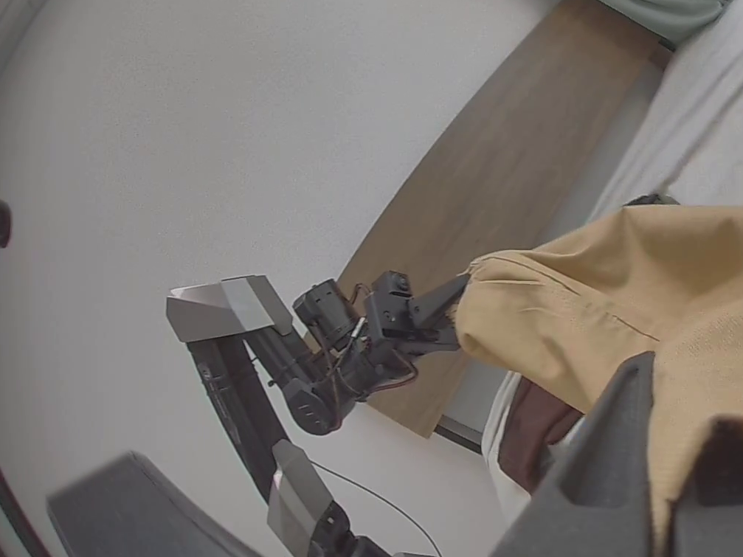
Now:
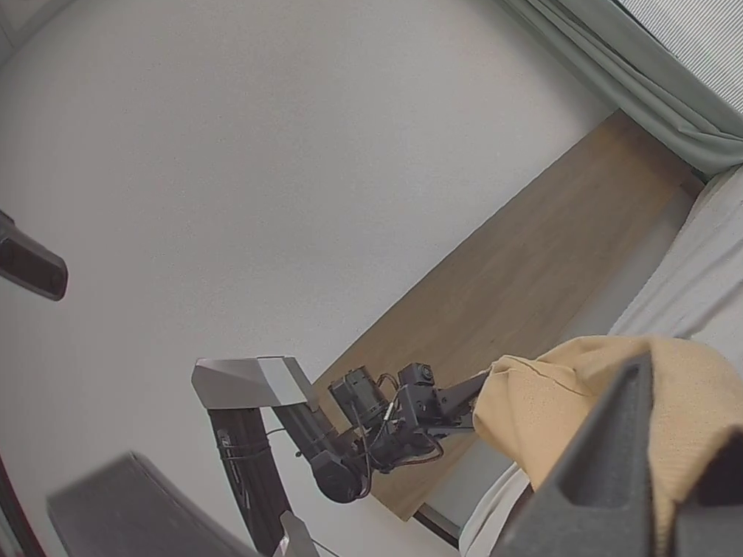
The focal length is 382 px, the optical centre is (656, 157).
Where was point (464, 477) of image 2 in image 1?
[475, 381]
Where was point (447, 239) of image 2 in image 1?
[415, 147]
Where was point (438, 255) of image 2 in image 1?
[409, 165]
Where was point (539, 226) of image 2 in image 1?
[507, 117]
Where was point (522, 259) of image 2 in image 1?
[494, 152]
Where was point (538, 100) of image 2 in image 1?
out of view
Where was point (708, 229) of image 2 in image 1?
[679, 89]
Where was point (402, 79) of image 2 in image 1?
[342, 1]
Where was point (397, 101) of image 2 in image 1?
[341, 23]
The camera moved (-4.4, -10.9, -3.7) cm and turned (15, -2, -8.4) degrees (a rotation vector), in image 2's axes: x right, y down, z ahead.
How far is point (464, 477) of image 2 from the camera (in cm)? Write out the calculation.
In image 1: (475, 381)
Lens distortion: too large to triangulate
Estimated depth ≈ 71.3 cm
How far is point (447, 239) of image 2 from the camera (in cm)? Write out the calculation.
In image 1: (415, 147)
Lens distortion: too large to triangulate
Estimated depth ≈ 102.2 cm
